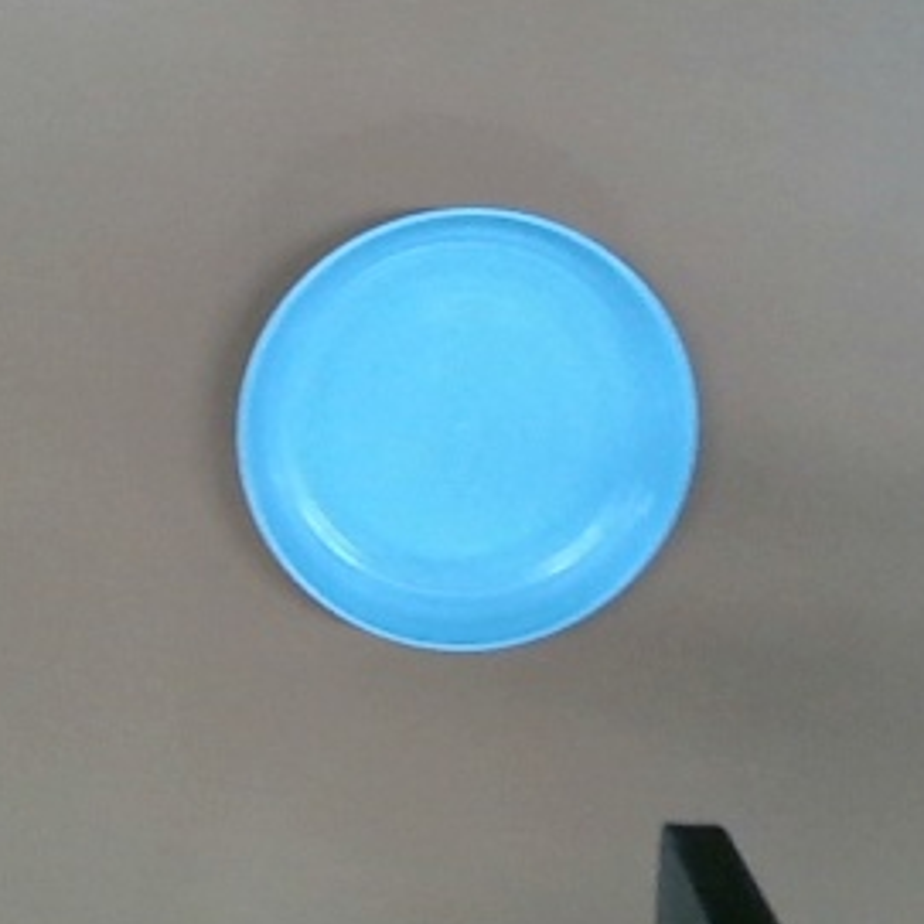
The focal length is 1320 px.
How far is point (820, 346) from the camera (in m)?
0.588
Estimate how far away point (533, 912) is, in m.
0.643
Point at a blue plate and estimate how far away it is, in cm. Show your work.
Position in the image: (472, 383)
Edge pixels: (240, 429), (697, 429)
Size in pixels = 697 − 240 = 457 px
Real size ≈ 19.9 cm
Distance from the camera = focal length × real size ÷ size in pixels = 1320 × 19.9 ÷ 457 = 57.5 cm
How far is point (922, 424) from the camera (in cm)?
59.6
